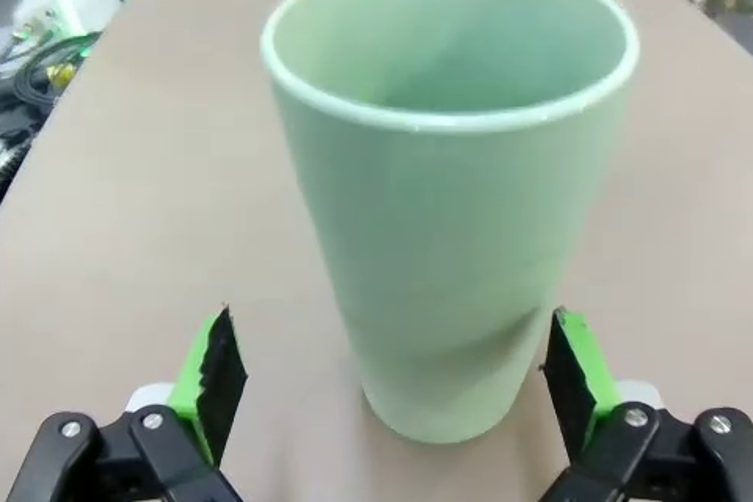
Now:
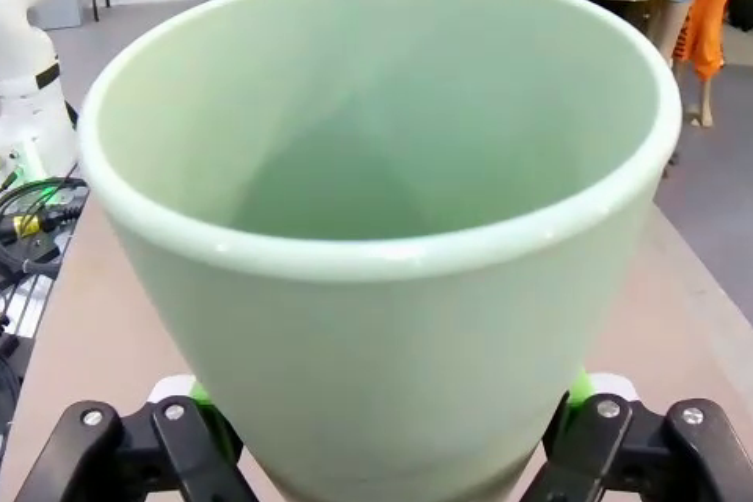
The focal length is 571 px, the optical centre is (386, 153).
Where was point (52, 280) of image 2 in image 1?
hidden
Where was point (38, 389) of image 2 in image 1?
[41, 159]
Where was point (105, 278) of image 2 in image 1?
[130, 61]
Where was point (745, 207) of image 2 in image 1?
out of view
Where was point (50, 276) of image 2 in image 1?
hidden
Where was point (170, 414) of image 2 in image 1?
on the gripper
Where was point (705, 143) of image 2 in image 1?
out of view
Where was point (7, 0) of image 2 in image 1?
out of view
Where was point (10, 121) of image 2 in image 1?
out of view
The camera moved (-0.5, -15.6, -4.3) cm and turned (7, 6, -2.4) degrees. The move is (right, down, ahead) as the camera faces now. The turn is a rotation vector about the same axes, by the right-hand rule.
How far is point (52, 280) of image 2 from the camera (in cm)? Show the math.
Match in image 1: hidden, so can't triangulate
Depth: about 65.5 cm
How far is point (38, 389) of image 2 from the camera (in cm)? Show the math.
Match in image 1: (41, 159)
Lens distortion: too large to triangulate
Depth: about 37.5 cm
